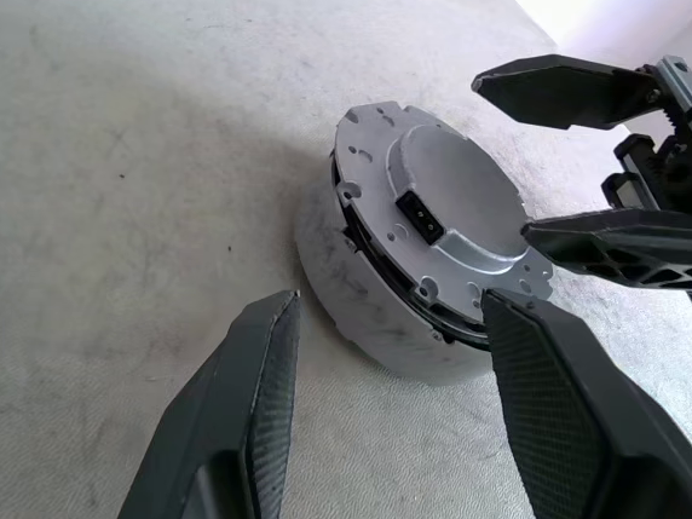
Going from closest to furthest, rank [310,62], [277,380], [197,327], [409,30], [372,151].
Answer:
[277,380] < [197,327] < [372,151] < [310,62] < [409,30]

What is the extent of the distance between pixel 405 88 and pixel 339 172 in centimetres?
14.8

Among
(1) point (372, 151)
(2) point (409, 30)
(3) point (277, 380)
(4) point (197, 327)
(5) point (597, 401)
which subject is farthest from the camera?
(2) point (409, 30)

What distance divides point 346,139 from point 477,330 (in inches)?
2.52

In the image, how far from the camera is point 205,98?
160 millimetres

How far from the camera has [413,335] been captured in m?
0.119

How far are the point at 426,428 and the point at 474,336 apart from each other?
0.030 m

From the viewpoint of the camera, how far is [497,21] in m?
0.474

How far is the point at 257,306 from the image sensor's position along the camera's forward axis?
0.101 m

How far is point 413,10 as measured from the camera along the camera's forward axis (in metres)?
0.336

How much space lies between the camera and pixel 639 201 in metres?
0.170

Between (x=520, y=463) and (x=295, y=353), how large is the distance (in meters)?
0.054

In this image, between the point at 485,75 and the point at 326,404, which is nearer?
the point at 326,404

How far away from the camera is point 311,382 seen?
11.6 centimetres

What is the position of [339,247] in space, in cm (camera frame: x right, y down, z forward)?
(-0.2, -0.3, 12.3)

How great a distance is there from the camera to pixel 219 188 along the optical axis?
0.141m

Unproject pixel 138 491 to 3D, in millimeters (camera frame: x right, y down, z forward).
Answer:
(-27, 30, 61)

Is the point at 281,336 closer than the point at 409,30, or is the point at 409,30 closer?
the point at 281,336

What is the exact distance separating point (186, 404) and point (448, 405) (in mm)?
89

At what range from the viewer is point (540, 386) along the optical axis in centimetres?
7.5

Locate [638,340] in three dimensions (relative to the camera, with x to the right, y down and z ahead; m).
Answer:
(0.139, 0.039, 0.226)

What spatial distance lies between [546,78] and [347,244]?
0.098m

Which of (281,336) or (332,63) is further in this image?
(332,63)
